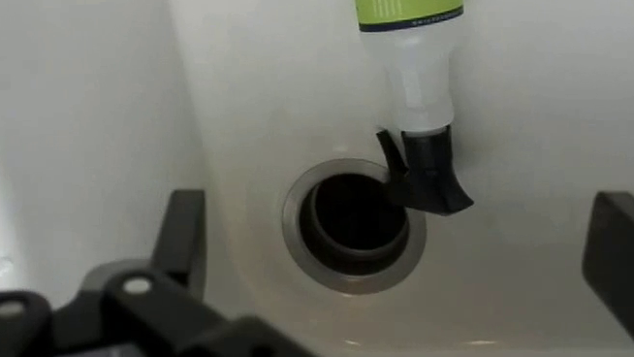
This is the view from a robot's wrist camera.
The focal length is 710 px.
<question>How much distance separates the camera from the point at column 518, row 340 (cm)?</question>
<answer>about 56.7 centimetres</answer>
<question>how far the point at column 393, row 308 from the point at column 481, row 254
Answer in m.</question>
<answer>about 0.084 metres</answer>
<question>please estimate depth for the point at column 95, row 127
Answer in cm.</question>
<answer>about 41.6 centimetres</answer>
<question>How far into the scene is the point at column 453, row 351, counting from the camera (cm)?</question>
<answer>about 57.3 centimetres</answer>
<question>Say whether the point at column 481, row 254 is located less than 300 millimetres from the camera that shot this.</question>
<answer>no</answer>
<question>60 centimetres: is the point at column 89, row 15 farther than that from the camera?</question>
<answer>no</answer>
